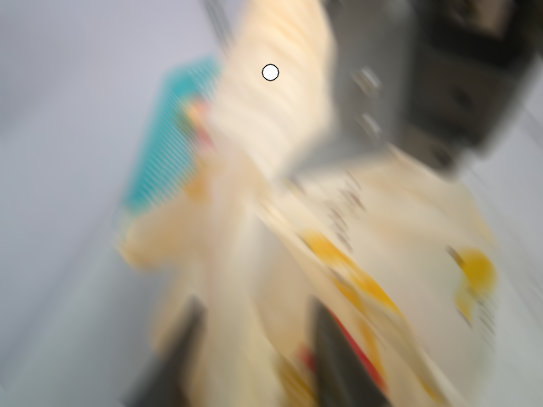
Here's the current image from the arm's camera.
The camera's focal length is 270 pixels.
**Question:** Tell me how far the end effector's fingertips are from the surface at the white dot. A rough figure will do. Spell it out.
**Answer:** three inches

